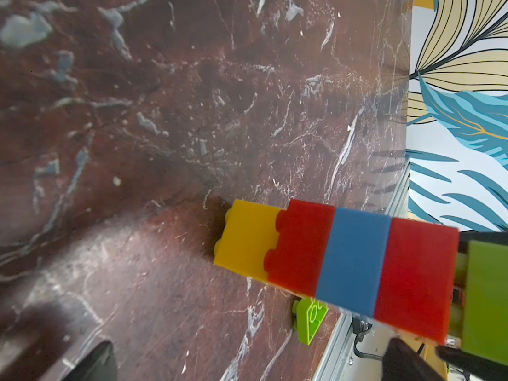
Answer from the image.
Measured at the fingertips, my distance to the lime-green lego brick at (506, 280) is 3 in.
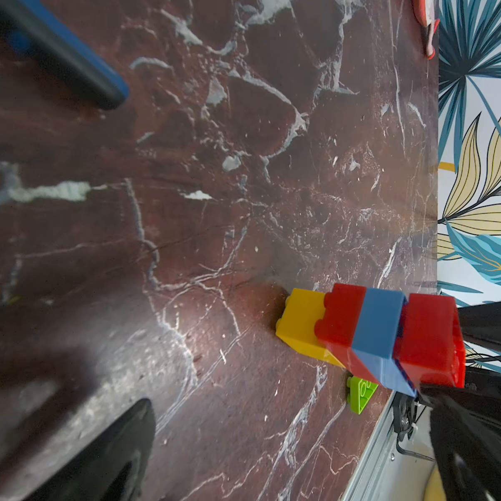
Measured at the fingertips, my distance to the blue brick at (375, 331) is 2 in.
